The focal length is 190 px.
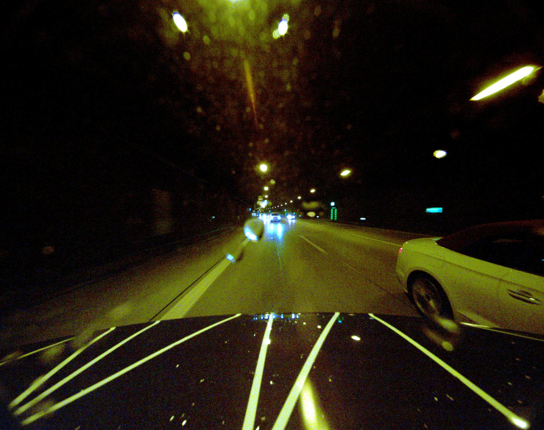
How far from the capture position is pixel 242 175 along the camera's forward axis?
16793mm

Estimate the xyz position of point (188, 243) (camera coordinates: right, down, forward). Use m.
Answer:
(-4.88, 1.53, 10.99)

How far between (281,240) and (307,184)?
1203 cm

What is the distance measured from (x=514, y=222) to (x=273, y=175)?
1419 centimetres

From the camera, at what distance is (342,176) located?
676 inches

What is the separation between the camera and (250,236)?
49.1 feet

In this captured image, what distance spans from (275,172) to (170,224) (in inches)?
358

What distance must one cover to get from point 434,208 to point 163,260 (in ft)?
52.2

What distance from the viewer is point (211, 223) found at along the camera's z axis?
1657 centimetres

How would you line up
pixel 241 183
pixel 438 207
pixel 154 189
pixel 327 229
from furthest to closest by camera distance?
pixel 241 183
pixel 327 229
pixel 438 207
pixel 154 189

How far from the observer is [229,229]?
838 inches

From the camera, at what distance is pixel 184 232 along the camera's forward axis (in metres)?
11.5

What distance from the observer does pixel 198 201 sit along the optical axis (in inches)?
535

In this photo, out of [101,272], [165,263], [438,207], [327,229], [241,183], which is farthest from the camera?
[241,183]

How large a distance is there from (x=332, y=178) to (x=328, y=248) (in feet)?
37.5

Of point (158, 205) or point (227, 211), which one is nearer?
point (158, 205)

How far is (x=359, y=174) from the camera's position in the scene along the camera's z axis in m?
16.3

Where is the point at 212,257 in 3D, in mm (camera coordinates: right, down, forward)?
(-2452, 1640, 7769)

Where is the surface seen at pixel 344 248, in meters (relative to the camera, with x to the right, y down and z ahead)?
(3.26, 1.44, 8.75)

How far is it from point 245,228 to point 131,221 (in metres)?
16.8

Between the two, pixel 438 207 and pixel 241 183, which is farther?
pixel 241 183

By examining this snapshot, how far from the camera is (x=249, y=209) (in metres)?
54.2

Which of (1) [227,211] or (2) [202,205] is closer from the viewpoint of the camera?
(2) [202,205]
